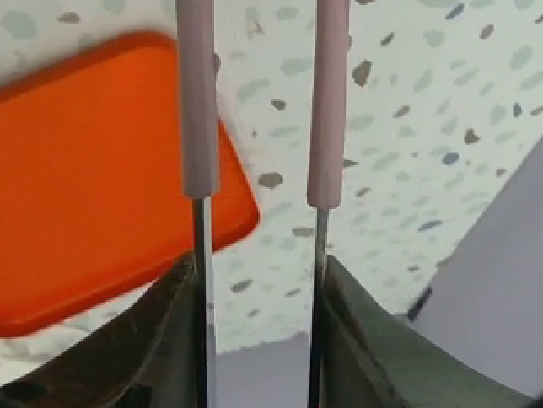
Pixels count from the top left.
Q: distance between the surface at <540, 176> and the surface at <171, 75>? No need to be exact. Answer in a sentence.
A: The distance of the surface at <540, 176> from the surface at <171, 75> is about 337 millimeters.
Q: Order the surface at <540, 176> and the surface at <407, 48> by distance to the camera: which is closest? Answer in a sentence.
A: Comparing the surface at <540, 176> and the surface at <407, 48>, the smaller distance from the camera belongs to the surface at <407, 48>.
Q: Need the camera-distance difference: the surface at <43, 316> minus the surface at <365, 59>. No need to be exact. Answer in a sentence.
A: Seen from the camera, the surface at <43, 316> lies further off than the surface at <365, 59> by about 86 millimeters.
